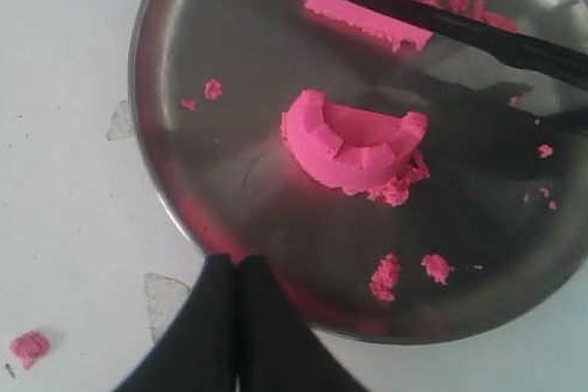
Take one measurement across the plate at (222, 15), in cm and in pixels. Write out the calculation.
Physical size: about 22.6 cm
Edges: (133, 114), (547, 114)
Size in the image = 547 - 133 = 414 px
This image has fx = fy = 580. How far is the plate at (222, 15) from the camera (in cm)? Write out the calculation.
Distance = focal length * physical size / size in the image = 580 * 22.6 / 414 = 31.7 cm
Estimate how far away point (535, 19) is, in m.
0.34
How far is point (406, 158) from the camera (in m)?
0.29
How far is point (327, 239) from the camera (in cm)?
29.1
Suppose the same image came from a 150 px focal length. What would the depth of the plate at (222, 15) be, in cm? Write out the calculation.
Distance = focal length * physical size / size in the image = 150 * 22.6 / 414 = 8.2 cm
